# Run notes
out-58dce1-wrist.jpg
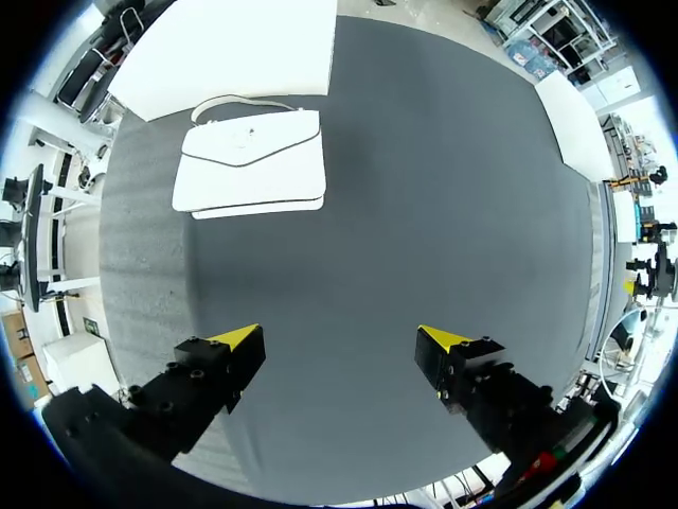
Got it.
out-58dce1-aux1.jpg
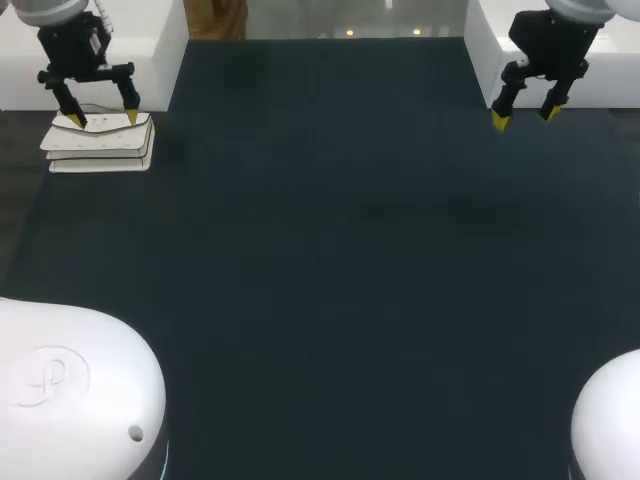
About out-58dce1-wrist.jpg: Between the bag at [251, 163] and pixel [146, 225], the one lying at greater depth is pixel [146, 225].
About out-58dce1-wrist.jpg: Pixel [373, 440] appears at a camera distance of 32.6 centimetres.
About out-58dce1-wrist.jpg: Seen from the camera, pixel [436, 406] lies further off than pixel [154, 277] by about 5.4 centimetres.
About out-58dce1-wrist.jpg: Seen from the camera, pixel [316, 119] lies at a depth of 25.1 centimetres.
